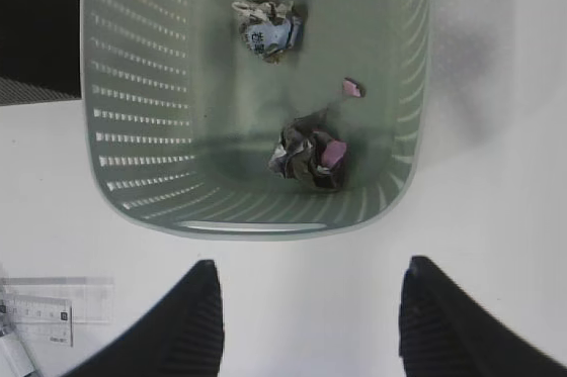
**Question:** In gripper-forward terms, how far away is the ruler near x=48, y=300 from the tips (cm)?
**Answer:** 16.0

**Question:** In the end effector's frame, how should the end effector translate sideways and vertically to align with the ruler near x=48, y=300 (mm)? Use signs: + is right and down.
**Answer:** (-162, 135)

